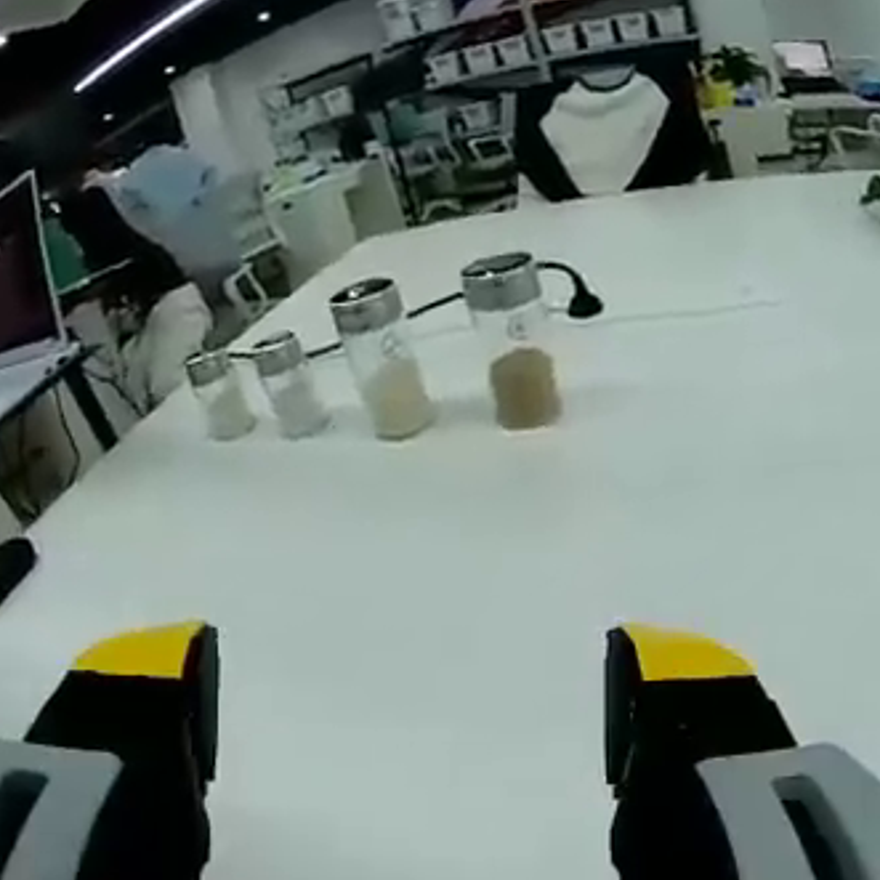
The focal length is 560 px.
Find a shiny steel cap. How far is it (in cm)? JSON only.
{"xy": [503, 283], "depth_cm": 37.1}
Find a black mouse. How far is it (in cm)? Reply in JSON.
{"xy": [1, 567], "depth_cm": 40.2}
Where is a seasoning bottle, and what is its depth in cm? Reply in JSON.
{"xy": [368, 309], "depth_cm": 41.3}
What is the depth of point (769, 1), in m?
3.092
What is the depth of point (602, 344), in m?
0.496
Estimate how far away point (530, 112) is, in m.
1.187
